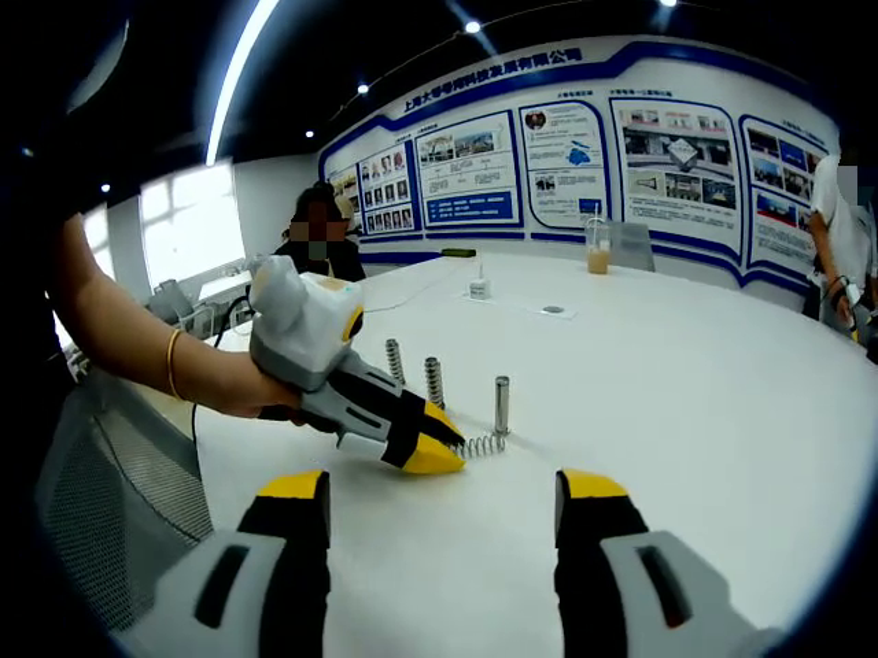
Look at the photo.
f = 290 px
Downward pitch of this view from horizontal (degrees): 22
